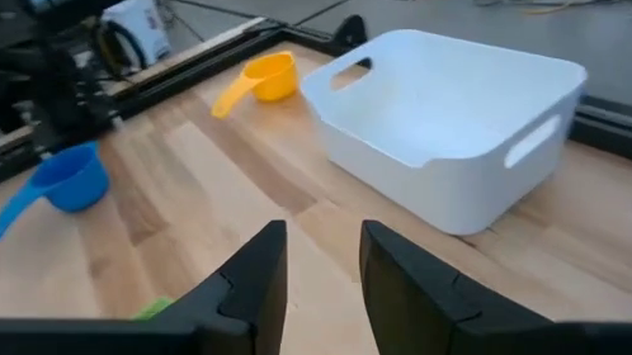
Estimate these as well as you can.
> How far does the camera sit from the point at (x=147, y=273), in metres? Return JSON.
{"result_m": 0.352}
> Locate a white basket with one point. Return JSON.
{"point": [446, 128]}
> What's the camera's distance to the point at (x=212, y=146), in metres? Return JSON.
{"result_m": 0.496}
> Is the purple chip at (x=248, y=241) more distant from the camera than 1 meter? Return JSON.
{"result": null}
